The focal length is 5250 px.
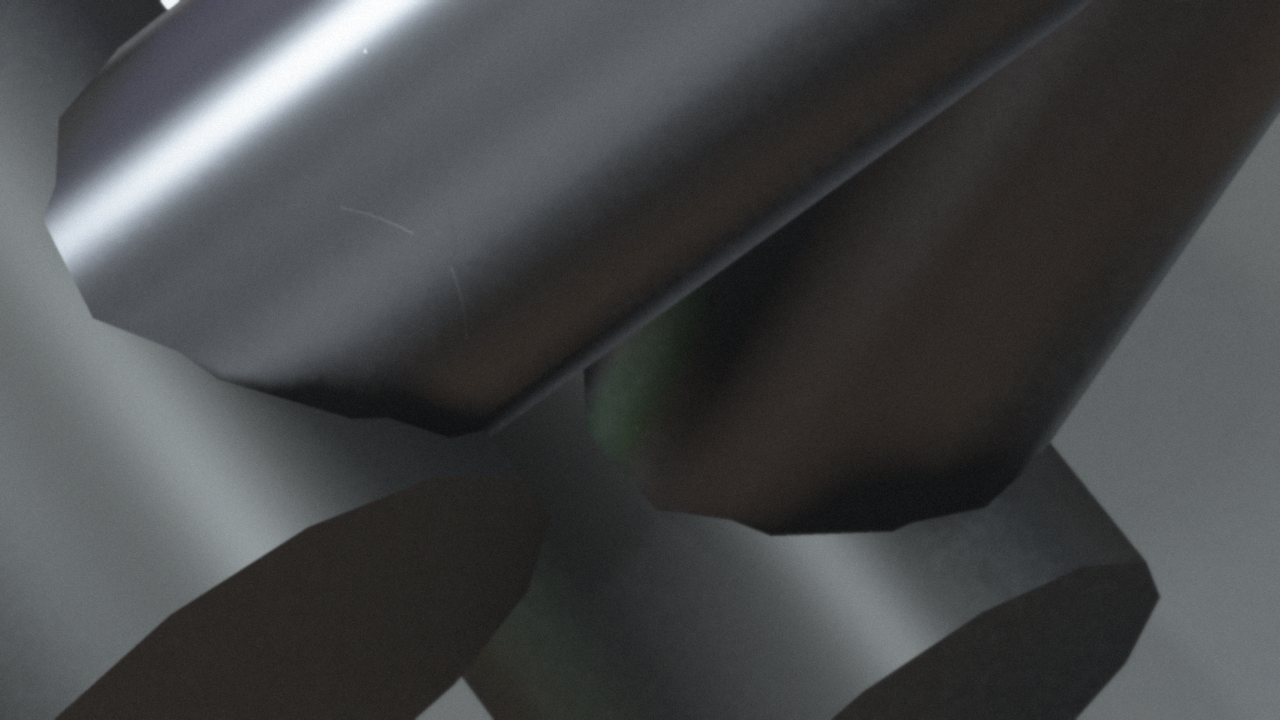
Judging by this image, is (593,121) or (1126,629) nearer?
(593,121)

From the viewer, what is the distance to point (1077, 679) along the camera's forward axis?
814mm

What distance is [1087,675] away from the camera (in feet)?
2.677

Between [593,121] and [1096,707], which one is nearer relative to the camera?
[593,121]

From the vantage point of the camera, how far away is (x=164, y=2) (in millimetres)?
895

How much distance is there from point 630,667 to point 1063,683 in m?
0.080

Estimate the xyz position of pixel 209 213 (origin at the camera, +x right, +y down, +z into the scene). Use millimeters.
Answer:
(-56, -19, 685)

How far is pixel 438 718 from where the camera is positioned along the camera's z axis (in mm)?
921

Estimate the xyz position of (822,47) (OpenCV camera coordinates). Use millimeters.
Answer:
(23, -39, 662)

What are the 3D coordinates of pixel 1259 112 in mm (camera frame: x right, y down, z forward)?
(83, -33, 707)

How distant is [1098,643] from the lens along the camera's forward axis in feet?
2.643

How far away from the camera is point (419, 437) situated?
2.289 ft

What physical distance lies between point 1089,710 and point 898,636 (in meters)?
0.208

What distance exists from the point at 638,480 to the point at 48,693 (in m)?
0.120

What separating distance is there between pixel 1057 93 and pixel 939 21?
0.114 ft

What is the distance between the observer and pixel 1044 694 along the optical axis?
2.657 ft

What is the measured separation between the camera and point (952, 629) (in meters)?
0.755

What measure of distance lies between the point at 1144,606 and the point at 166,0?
0.207 metres

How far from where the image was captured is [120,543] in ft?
2.226

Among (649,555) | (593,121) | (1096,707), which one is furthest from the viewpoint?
(1096,707)

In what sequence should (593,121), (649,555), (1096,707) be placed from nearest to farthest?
(593,121)
(649,555)
(1096,707)

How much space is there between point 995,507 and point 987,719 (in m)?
0.046
